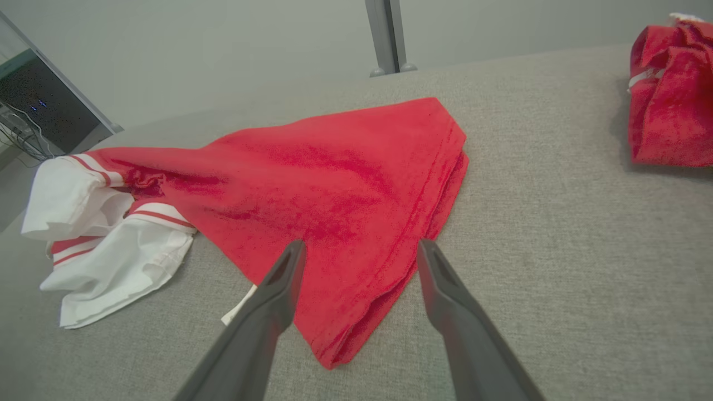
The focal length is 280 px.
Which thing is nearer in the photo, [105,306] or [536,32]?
[105,306]

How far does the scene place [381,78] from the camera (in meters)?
0.344

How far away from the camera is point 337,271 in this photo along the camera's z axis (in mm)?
172

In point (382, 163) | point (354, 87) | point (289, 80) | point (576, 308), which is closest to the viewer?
point (576, 308)

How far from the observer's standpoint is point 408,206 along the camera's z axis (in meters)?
0.179

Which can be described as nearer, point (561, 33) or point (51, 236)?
point (51, 236)

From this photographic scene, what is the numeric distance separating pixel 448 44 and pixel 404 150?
0.525 m

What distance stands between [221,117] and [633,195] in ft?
1.495

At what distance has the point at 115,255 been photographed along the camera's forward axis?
0.693 ft

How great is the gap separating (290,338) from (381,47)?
652 millimetres

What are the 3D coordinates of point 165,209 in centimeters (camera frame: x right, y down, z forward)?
(-15.0, -1.0, 21.7)

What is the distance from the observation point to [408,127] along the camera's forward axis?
0.679ft

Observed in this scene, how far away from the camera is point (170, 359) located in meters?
0.179

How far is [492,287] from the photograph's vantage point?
0.146 metres

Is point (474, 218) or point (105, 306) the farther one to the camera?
point (105, 306)

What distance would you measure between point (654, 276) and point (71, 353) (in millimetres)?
387

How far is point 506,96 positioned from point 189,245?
0.308m

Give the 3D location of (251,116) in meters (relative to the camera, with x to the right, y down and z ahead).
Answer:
(-0.136, -0.141, 0.365)

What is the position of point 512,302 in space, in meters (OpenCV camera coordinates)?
(0.082, 0.041, 0.140)

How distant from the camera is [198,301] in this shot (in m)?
0.196

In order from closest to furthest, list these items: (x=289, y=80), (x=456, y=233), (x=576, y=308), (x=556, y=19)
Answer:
(x=576, y=308), (x=456, y=233), (x=556, y=19), (x=289, y=80)

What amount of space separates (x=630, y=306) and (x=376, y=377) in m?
0.128

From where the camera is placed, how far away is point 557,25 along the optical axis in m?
0.499
